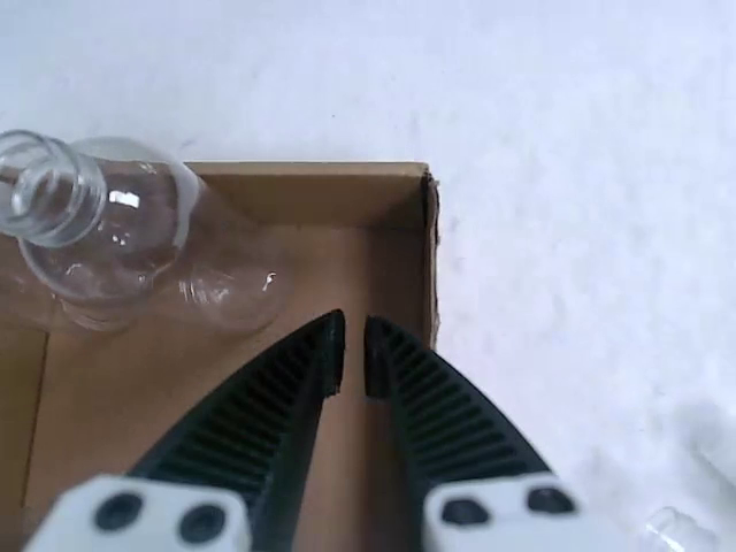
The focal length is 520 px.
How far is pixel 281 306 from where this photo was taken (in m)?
0.221

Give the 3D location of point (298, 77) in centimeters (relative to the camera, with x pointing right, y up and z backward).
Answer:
(-2.9, 8.9, -24.1)

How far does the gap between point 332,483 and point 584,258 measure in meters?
0.128

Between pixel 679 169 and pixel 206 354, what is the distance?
0.663 feet

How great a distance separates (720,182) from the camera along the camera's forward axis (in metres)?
0.195

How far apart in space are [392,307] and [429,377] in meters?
0.099

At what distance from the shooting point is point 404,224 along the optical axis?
0.703ft

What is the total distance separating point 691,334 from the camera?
0.184 m

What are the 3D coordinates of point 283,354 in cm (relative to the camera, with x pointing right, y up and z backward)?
(-1.8, -2.0, -12.0)

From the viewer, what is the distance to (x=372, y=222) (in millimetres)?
216

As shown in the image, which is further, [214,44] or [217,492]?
[214,44]

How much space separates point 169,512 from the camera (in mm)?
72

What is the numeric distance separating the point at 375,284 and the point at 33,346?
15.3 centimetres

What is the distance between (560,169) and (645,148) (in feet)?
0.107

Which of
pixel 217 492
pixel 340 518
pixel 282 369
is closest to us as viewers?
pixel 217 492

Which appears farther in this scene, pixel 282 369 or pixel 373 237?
pixel 373 237

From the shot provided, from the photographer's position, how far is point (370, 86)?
0.767 ft

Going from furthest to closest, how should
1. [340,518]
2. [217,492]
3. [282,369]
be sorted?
[340,518], [282,369], [217,492]

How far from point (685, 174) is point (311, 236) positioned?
0.489 ft

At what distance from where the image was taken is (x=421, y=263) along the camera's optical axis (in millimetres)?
212

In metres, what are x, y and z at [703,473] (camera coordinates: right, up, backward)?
(0.114, -0.068, -0.174)

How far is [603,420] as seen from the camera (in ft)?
0.600
